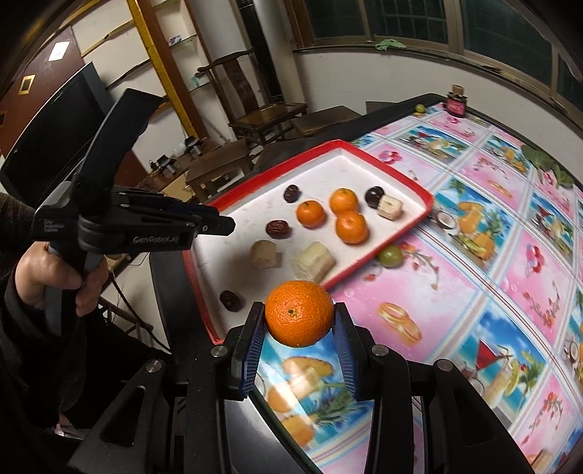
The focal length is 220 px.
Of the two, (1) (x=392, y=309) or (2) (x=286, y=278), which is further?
(2) (x=286, y=278)

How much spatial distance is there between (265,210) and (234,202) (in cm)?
5.4

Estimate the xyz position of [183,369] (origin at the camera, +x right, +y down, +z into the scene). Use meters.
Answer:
(-0.043, 0.045, 0.068)

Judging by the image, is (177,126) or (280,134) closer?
(280,134)

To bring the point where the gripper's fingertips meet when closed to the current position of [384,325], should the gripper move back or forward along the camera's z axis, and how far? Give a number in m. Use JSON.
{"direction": "forward", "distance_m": 0.067}

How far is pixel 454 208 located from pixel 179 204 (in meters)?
0.342

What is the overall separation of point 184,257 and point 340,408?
0.810ft

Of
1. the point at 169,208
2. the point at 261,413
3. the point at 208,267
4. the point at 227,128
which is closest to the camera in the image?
the point at 261,413

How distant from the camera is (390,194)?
287 millimetres

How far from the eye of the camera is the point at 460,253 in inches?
8.51

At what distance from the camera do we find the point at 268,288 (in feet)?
0.797

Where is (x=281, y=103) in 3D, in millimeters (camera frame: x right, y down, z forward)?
(-123, -1133, 1449)

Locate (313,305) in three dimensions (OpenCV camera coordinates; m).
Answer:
(0.008, 0.026, 0.106)

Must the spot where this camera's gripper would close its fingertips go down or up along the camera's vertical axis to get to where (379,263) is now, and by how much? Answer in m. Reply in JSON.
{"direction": "up", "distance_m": 0.022}

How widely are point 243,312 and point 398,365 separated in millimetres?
193

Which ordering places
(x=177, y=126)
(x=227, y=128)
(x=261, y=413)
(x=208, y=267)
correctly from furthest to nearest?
1. (x=227, y=128)
2. (x=177, y=126)
3. (x=208, y=267)
4. (x=261, y=413)

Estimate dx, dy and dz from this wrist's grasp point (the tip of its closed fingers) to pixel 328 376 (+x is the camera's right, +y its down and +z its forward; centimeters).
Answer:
(2.7, 7.7, 5.1)

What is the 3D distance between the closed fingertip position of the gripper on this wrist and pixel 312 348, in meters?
0.091

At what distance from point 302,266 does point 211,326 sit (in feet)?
0.362

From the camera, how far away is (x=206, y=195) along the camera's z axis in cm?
116.7

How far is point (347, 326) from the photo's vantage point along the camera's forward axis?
0.094 meters

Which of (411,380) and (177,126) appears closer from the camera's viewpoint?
(411,380)

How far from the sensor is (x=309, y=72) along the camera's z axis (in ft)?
4.999

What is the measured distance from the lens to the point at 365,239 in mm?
254

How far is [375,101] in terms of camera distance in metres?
1.317

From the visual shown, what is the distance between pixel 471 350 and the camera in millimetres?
155

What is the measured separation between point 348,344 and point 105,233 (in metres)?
0.141
